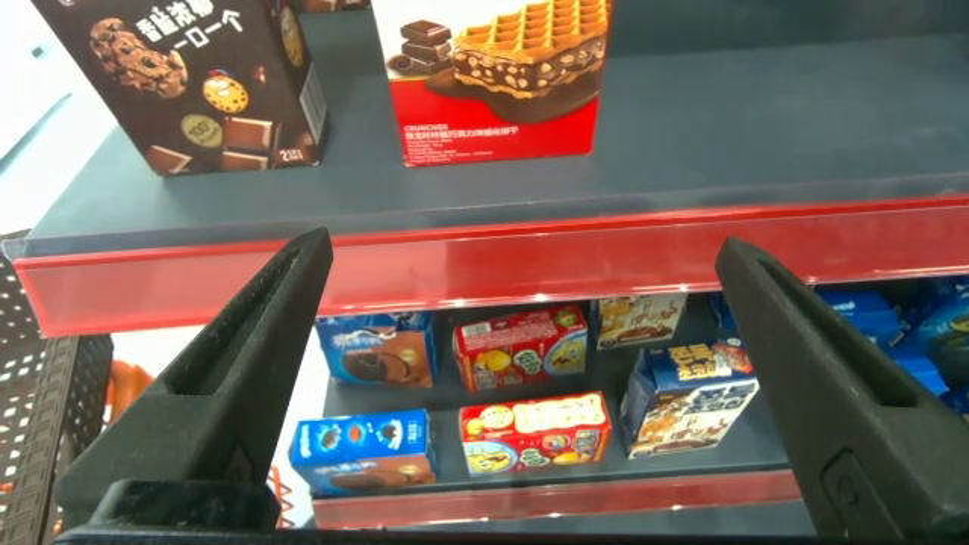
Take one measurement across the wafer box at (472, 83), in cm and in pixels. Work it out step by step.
Actual span ≈ 9.7 cm
Edges: (391, 83), (600, 83)
Apparent span = 600 - 391 = 209 px
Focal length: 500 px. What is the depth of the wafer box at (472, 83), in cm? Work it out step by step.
Distance = focal length × actual span / apparent span = 500 × 9.7 / 209 = 23.2 cm
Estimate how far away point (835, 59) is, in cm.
31.0
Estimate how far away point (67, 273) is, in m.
0.23
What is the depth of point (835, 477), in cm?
8.3
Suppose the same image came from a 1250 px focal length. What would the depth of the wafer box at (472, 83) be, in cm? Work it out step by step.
Distance = focal length × actual span / apparent span = 1250 × 9.7 / 209 = 58.0 cm
